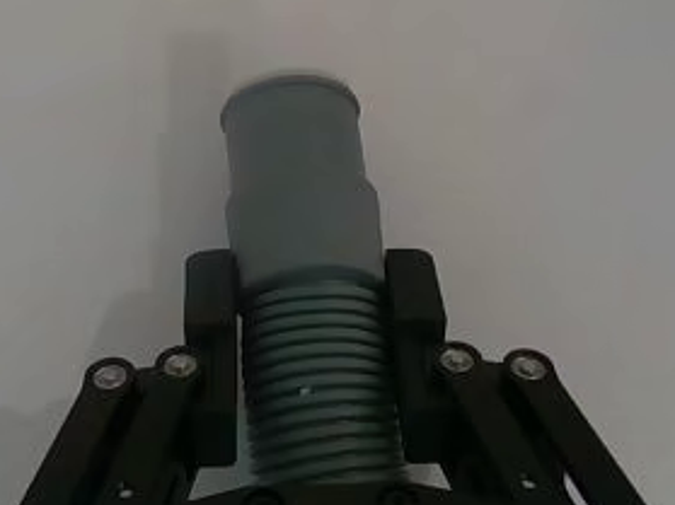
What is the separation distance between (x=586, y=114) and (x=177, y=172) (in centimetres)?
8.3

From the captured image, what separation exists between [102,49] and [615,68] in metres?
0.11

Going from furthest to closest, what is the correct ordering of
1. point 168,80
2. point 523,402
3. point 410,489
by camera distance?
point 168,80 → point 523,402 → point 410,489

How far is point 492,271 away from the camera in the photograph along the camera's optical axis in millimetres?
176

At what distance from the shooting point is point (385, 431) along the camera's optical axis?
0.15 meters

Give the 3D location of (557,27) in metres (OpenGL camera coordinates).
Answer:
(0.047, 0.048, -0.202)

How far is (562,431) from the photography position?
0.14 metres

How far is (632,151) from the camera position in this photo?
19.1cm

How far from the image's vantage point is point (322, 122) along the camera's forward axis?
0.540 feet

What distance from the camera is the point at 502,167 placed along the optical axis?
186mm

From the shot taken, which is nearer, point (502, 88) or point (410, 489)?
point (410, 489)

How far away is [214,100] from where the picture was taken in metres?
0.19

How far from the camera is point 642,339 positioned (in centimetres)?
17.4

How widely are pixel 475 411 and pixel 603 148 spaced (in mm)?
75

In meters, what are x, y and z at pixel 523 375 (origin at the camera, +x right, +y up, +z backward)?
(0.028, -0.018, -0.147)

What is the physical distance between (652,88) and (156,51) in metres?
0.10

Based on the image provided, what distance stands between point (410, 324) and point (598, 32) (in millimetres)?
90

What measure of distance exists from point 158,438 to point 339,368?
32 mm

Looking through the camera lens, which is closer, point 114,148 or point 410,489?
point 410,489

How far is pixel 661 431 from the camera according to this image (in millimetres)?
167

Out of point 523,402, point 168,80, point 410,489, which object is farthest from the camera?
point 168,80

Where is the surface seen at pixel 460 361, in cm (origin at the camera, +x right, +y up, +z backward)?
(1.8, -1.6, -14.8)

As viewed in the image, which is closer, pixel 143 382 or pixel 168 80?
pixel 143 382
